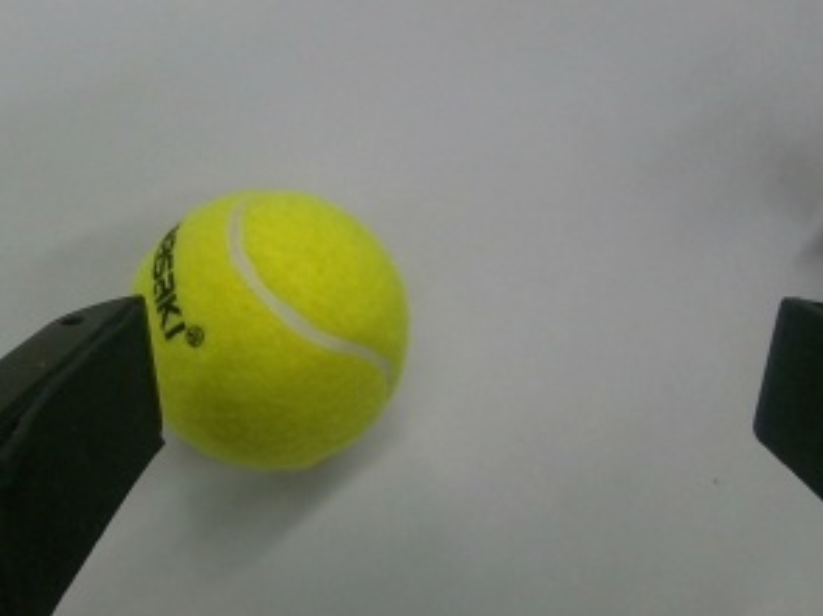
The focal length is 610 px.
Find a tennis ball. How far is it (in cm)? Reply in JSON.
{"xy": [275, 331], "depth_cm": 11.9}
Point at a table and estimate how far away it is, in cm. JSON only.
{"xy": [583, 110], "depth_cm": 26.9}
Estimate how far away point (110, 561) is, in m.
0.149
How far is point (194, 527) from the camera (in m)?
0.157
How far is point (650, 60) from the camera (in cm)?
29.9
